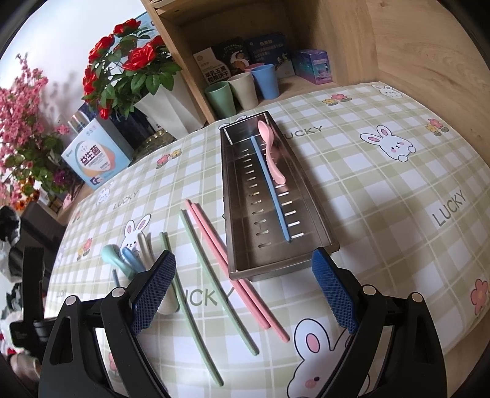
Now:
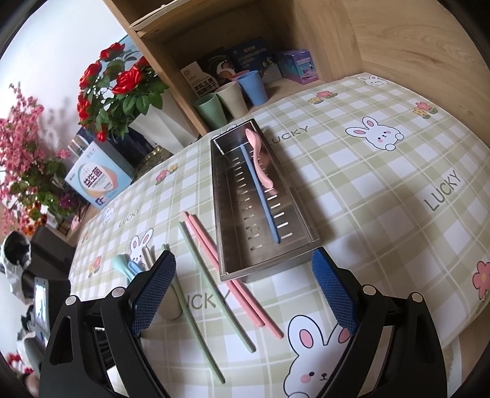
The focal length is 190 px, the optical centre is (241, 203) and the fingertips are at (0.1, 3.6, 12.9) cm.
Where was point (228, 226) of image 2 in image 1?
[235, 219]
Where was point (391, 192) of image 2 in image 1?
[402, 203]
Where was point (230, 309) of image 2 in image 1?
[233, 308]
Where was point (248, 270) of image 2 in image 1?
[259, 269]
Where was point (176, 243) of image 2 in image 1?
[176, 232]
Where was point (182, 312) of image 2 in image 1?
[179, 307]
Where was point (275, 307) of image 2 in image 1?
[282, 309]
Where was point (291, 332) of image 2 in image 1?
[297, 336]
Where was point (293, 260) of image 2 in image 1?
[306, 263]
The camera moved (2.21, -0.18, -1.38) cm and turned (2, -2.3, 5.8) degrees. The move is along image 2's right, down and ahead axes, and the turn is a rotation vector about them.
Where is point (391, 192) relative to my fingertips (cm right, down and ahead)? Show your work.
Same point in image 1: (402, 203)
Lens distortion: too large to triangulate
Estimated depth ≈ 17.3 cm
Right of the camera ≈ 17.7 cm
Down from the camera ≈ -1.3 cm
From the fingertips = (right, down, depth) − fingertips = (17.7, -1.3, 17.3) − (0.1, 3.6, 12.9) = (17.6, -4.9, 4.4) cm
Between the fingers? no
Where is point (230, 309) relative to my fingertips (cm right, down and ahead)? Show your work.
Same point in image 1: (233, 308)
Lens distortion: too large to triangulate
Estimated depth ≈ 18.2 cm
Right of the camera ≈ -1.2 cm
Down from the camera ≈ 11.5 cm
From the fingertips = (right, down, depth) − fingertips = (-1.2, 11.5, 18.2) − (0.1, 3.6, 12.9) = (-1.3, 7.9, 5.3) cm
Between the fingers? no
